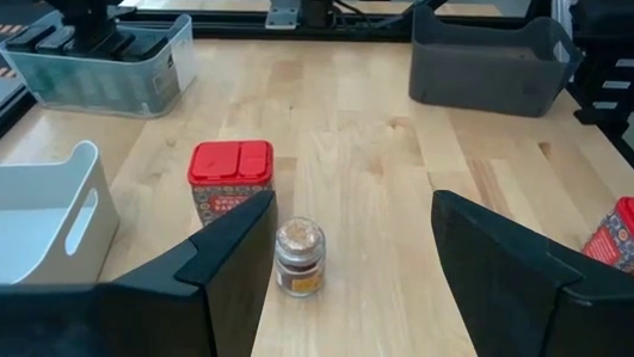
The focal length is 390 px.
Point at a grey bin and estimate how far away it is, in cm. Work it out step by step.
Pixel: (487, 69)
Edges: (412, 55), (573, 70)
Size in pixels = sqrt((573 - 412)^2 + (70 - 55)^2) = 162 px
Actual size: about 18.9 cm
Distance = focal length * actual size / size in pixels = 390 * 18.9 / 162 = 45.5 cm
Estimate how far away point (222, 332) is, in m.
0.064
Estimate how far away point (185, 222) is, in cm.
35.9
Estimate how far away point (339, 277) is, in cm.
31.9
